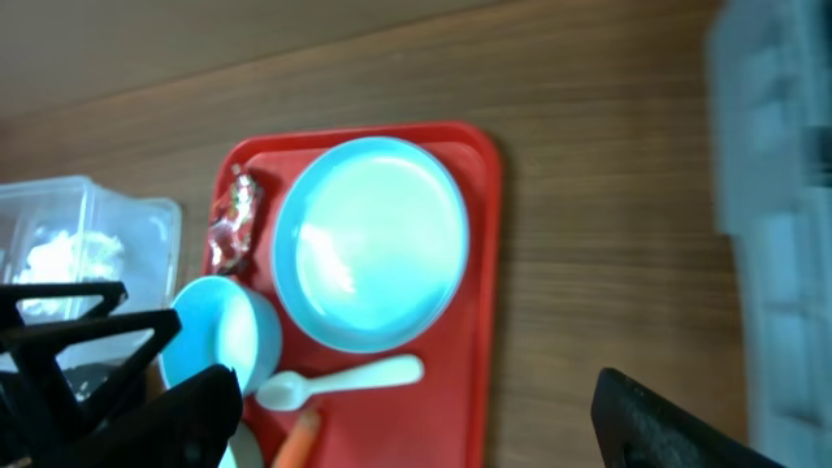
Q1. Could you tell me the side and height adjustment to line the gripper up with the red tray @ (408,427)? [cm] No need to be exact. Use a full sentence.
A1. Aiming the tool tip at the red tray without moving forward requires 0 centimetres to the left and 21 centimetres down.

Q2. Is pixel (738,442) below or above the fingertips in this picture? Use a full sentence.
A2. In the picture, pixel (738,442) is below the fingertips.

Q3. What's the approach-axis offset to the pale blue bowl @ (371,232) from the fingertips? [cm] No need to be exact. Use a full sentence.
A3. Counting only the direction the gripper points, the pale blue bowl @ (371,232) is ahead of the jaw tips by 27 centimetres.

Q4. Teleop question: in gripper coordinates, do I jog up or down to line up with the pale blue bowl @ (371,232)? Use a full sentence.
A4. In gripper coordinates, pointing straight at the pale blue bowl @ (371,232) requires the gripper to move down.

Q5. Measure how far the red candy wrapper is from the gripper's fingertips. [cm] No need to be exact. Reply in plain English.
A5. Distance from the fingertips to the red candy wrapper: 38 centimetres.

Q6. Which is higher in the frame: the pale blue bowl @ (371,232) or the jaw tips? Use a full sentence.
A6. In the frame, the pale blue bowl @ (371,232) appears higher than the jaw tips.

